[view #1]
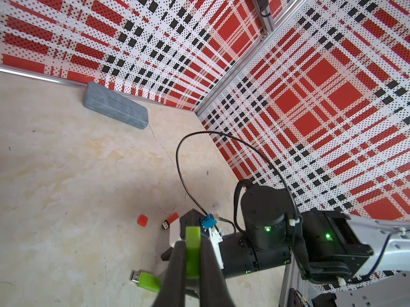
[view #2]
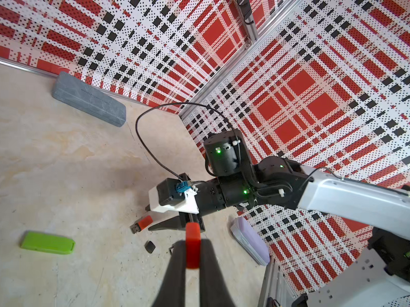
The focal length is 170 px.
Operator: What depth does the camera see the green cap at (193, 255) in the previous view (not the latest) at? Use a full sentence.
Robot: Measured from the camera, the green cap at (193, 255) in the previous view (not the latest) is 9.0 cm away.
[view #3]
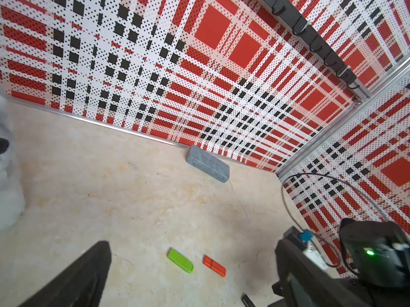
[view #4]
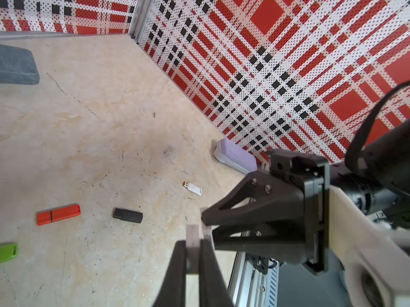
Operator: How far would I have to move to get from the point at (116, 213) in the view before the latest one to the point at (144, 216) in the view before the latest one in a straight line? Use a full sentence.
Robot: The point at (144, 216) in the view before the latest one lies at a distance from the point at (116, 213) in the view before the latest one of about 5.9 cm.
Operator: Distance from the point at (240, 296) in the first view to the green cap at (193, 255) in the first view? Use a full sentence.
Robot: The distance of the green cap at (193, 255) in the first view from the point at (240, 296) in the first view is about 42.9 cm.
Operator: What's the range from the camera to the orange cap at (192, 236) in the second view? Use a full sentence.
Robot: The distance between the lens and the orange cap at (192, 236) in the second view is 9.4 cm.
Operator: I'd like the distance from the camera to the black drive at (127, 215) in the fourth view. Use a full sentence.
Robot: The picture puts the black drive at (127, 215) in the fourth view at a depth of 32.2 cm.
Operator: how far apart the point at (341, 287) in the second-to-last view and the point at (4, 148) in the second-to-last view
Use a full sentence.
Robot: The point at (341, 287) in the second-to-last view and the point at (4, 148) in the second-to-last view are 28.7 cm apart.
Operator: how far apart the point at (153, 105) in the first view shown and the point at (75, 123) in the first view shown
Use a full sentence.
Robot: distance from the point at (153, 105) in the first view shown to the point at (75, 123) in the first view shown is roughly 29.7 cm
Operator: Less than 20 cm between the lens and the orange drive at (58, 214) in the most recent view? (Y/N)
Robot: N
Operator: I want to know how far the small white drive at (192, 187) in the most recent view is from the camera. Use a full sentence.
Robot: The picture puts the small white drive at (192, 187) in the most recent view at a depth of 45.5 cm.
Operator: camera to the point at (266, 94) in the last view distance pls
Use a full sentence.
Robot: The camera is separated from the point at (266, 94) in the last view by 64.1 cm.
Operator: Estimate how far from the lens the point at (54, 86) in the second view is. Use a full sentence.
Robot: The point at (54, 86) in the second view sits 34.2 cm from the camera.
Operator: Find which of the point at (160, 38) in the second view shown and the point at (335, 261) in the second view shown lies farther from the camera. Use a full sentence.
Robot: Between the point at (160, 38) in the second view shown and the point at (335, 261) in the second view shown, the greater distance from the camera belongs to the point at (335, 261) in the second view shown.
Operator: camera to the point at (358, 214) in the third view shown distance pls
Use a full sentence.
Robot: Looking through the camera, the point at (358, 214) in the third view shown is about 69.9 cm away.
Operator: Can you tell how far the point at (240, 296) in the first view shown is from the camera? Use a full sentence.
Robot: The camera is separated from the point at (240, 296) in the first view shown by 41.5 cm.
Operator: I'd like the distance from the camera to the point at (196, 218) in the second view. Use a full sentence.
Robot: The point at (196, 218) in the second view is at a depth of 30.9 cm.
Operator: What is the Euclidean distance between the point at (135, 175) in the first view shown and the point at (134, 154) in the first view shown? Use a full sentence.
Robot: Measured point to point, the point at (135, 175) in the first view shown and the point at (134, 154) in the first view shown are 6.0 cm apart.
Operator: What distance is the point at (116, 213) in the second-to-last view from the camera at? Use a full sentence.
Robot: Along the camera's viewing axis, the point at (116, 213) in the second-to-last view is 34.5 cm out.
